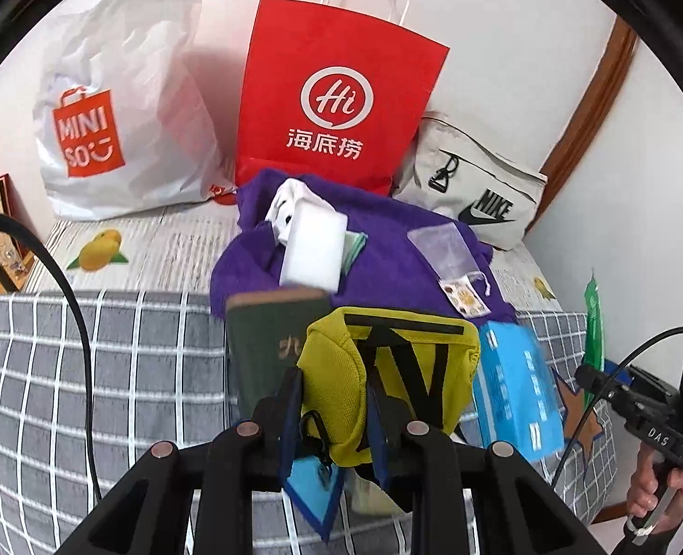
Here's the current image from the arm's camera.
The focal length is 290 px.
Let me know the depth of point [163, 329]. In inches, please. That's 8.0 inches.
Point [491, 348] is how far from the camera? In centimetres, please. It's roughly 25.8 centimetres from the lens.
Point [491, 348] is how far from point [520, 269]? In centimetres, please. Approximately 33.3 centimetres.
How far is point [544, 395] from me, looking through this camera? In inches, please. I'd estimate 8.7 inches.
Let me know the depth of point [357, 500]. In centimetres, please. 16.9 centimetres or so.
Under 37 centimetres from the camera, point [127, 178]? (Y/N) Y
